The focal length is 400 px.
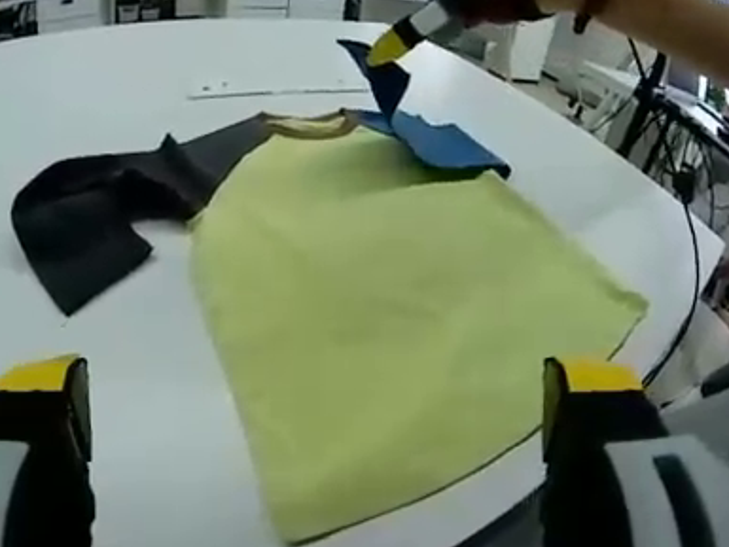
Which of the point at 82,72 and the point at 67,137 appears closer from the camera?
the point at 67,137

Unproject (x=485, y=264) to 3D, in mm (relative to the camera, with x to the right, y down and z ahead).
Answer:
(106, -5, 340)

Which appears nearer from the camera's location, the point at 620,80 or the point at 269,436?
the point at 269,436

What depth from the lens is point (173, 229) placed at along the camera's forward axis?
0.968 feet

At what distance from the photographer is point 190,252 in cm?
28.3

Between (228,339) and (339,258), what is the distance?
0.111m

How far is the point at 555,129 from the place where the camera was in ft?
2.201

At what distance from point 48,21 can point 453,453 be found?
7.946ft

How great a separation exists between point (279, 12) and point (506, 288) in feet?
7.867

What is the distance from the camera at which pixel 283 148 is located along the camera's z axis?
1.351ft

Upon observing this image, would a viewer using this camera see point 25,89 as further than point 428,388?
Yes

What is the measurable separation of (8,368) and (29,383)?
0.176 metres

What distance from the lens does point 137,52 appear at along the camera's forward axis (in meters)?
0.592

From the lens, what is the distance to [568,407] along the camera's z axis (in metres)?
0.087

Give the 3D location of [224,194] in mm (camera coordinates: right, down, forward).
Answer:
(-125, -69, 337)

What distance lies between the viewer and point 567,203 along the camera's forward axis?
18.12 inches

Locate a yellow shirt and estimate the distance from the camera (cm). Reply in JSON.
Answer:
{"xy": [408, 309], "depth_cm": 28.8}

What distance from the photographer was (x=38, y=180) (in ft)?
0.797
